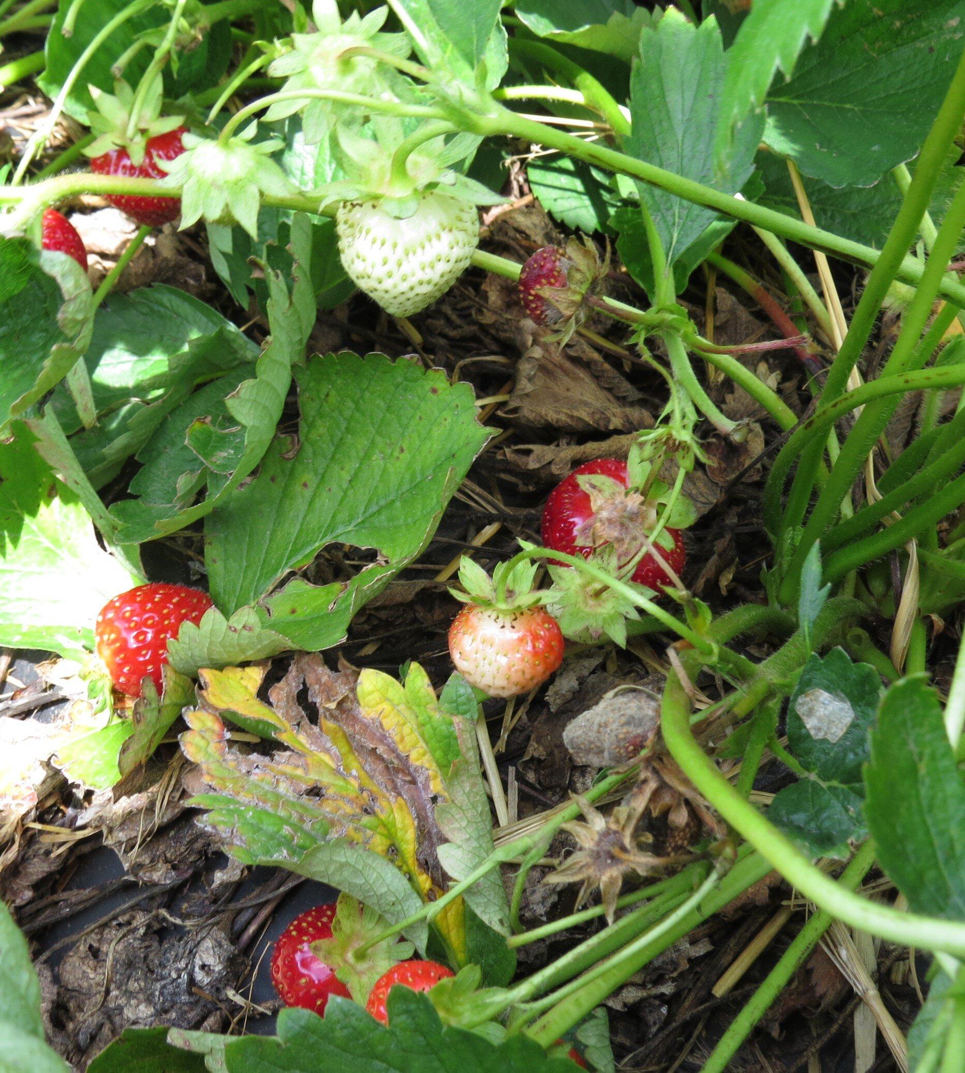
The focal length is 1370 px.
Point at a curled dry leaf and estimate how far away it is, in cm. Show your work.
Position in the image: (332, 769)
Edges: (188, 713), (486, 833)
Span in pixels = √((486 - 188)² + (833 - 713)²) = 321 px
Actual span ≈ 6.9 cm
Distance from the camera = focal length × actual span / span in pixels = 1370 × 6.9 / 321 = 29.4 cm
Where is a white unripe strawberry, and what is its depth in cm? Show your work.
Position in the image: (407, 249)
Edges: (341, 259), (478, 237)
Span in pixels = √((478 - 341)² + (259 - 237)²) = 139 px
Actual span ≈ 2.9 cm
Distance from the camera = focal length × actual span / span in pixels = 1370 × 2.9 / 139 = 28.6 cm
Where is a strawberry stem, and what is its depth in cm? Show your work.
Position in the image: (327, 95)
Edges: (228, 119), (439, 108)
Span in pixels = √((439 - 228)² + (119 - 108)²) = 211 px
Actual span ≈ 3.9 cm
Distance from the camera = focal length × actual span / span in pixels = 1370 × 3.9 / 211 = 25.3 cm
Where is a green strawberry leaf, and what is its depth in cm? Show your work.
Position in the image: (240, 407)
Edges: (153, 539), (305, 217)
Span in pixels = √((305 - 153)² + (539 - 217)²) = 356 px
Actual span ≈ 8.0 cm
Distance from the camera = focal length × actual span / span in pixels = 1370 × 8.0 / 356 = 30.8 cm
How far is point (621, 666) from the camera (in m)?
0.326
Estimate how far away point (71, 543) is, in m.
0.336
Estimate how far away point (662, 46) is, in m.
0.298
